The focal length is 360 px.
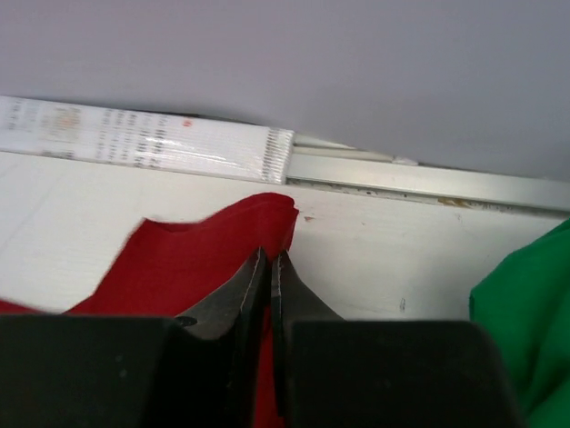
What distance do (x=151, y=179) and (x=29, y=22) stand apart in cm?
12.5

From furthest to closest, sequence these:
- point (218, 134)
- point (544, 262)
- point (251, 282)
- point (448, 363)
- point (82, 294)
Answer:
1. point (218, 134)
2. point (82, 294)
3. point (544, 262)
4. point (251, 282)
5. point (448, 363)

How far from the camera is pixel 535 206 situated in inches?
9.45

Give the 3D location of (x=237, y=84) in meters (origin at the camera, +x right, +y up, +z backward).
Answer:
(-0.033, 0.089, -0.246)

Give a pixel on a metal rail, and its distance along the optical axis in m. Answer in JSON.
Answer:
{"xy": [431, 176], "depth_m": 0.259}

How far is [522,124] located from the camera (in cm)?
21.1

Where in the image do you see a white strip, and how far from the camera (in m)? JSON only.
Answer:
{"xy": [131, 140], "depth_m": 0.302}

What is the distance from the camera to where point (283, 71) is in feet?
0.727

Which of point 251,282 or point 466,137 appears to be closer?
point 251,282

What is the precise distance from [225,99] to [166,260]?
0.125 metres

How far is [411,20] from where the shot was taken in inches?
6.53

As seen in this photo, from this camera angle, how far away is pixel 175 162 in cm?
28.8

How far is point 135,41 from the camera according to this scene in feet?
0.735

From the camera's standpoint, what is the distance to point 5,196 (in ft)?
0.965

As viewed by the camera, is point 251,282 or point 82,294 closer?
point 251,282

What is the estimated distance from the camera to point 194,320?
7.6 cm

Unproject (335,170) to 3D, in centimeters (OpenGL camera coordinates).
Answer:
(3.8, 3.3, -27.3)

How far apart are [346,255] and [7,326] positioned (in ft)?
0.690
